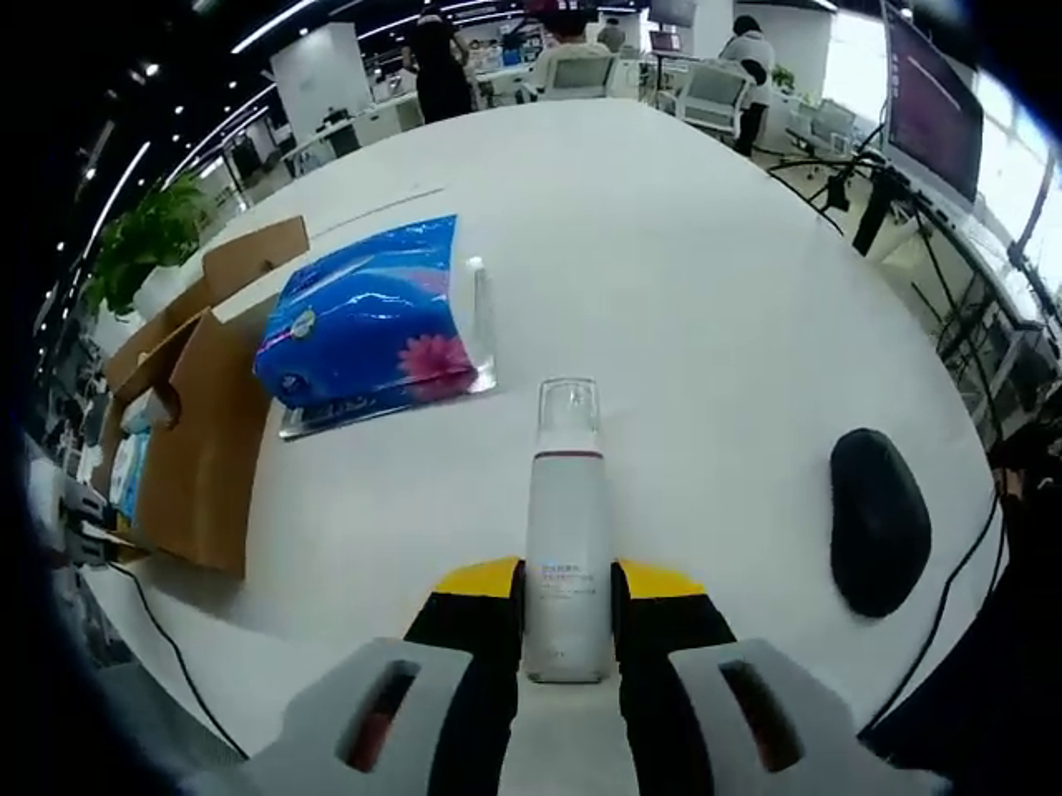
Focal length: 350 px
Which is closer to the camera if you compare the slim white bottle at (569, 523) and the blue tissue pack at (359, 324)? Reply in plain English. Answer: Of the slim white bottle at (569, 523) and the blue tissue pack at (359, 324), the camera is closer to the slim white bottle.
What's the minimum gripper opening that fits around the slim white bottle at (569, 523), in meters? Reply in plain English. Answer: A gripper closing on the slim white bottle at (569, 523) needs an opening of about 0.027 m.
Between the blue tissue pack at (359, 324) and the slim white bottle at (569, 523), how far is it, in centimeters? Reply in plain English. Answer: The actual distance between the slim white bottle at (569, 523) and the blue tissue pack at (359, 324) is close to 13.2 cm.
